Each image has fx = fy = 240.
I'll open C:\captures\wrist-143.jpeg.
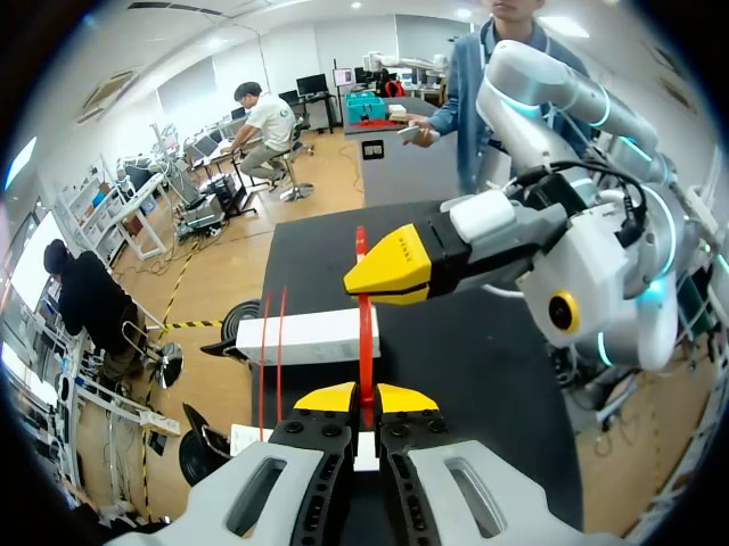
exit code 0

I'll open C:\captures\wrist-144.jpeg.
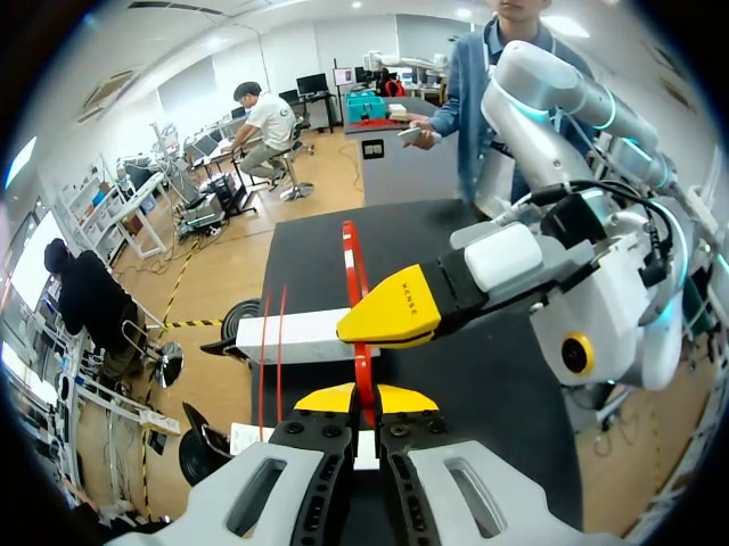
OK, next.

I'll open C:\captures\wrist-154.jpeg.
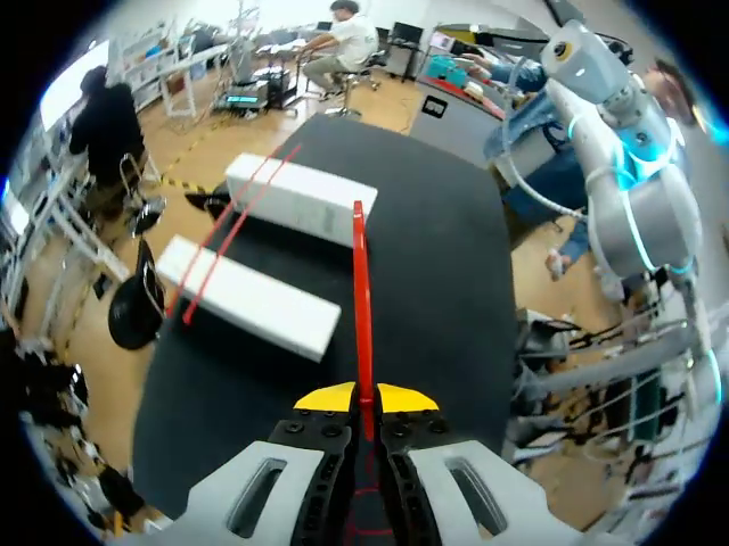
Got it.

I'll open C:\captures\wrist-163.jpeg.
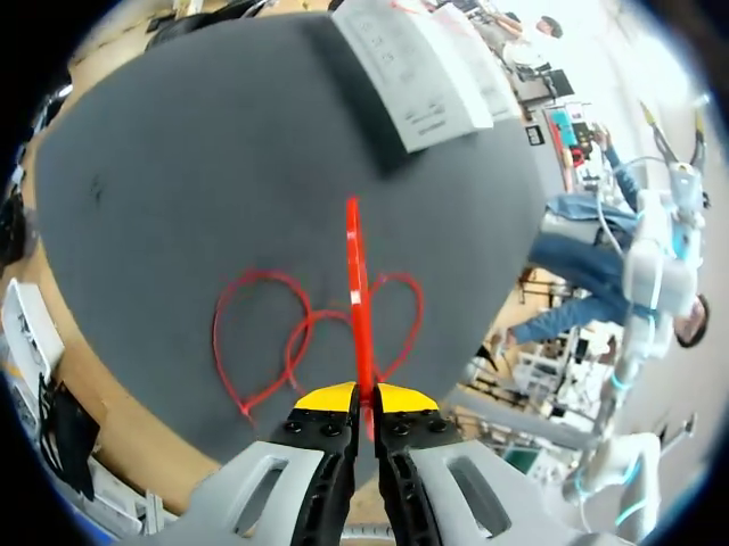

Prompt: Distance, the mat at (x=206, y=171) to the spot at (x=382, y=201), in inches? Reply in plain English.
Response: About 7.6 inches.

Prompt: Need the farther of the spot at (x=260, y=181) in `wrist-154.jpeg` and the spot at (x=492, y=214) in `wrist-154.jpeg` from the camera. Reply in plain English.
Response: The spot at (x=492, y=214) in `wrist-154.jpeg` is more distant.

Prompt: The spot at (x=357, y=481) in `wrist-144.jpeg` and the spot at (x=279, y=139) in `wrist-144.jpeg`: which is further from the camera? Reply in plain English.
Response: The spot at (x=279, y=139) in `wrist-144.jpeg` is farther.

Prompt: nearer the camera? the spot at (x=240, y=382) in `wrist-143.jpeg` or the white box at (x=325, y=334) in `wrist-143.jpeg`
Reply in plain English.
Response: The white box at (x=325, y=334) in `wrist-143.jpeg` sits closer.

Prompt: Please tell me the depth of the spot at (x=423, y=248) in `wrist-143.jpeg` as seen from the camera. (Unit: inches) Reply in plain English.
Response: Looks like 4.5 inches.

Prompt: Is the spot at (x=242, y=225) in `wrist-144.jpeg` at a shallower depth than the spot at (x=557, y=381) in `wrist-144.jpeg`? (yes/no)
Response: No.

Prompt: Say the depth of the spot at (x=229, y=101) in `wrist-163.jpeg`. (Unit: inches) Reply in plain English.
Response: I'd say 6.0 inches.

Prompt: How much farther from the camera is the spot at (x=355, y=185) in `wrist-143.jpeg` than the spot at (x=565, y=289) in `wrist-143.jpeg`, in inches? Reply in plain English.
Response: 93.0 inches more distance.

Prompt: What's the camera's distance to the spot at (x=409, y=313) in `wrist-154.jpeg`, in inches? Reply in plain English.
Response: The camera is 17.0 inches from the spot at (x=409, y=313) in `wrist-154.jpeg`.

